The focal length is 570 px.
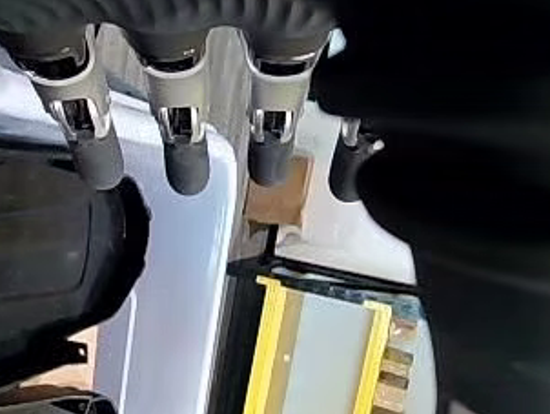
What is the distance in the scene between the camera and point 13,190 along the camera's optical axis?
1.019 feet

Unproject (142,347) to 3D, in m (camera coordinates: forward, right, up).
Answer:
(0.474, -0.115, -0.121)

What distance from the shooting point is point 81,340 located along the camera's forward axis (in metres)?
0.411

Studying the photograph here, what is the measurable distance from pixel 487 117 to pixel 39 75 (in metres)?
0.108

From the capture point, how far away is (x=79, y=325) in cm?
37.7

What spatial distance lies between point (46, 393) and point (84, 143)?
257 millimetres

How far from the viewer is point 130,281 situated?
422 mm

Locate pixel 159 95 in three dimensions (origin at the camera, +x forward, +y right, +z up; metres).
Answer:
(0.166, -0.033, 0.031)

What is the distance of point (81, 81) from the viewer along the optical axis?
5.56 inches

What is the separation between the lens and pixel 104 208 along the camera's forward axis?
393mm

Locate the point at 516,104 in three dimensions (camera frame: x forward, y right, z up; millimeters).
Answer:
(56, 21, 9)

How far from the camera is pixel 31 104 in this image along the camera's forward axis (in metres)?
0.242

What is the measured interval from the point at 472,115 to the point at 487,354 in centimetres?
2.6

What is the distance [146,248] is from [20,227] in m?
0.126

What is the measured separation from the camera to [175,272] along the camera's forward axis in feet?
1.570

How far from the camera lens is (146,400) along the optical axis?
1.544 ft

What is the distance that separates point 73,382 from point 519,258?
38.8cm

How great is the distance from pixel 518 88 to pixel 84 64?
4.22 inches
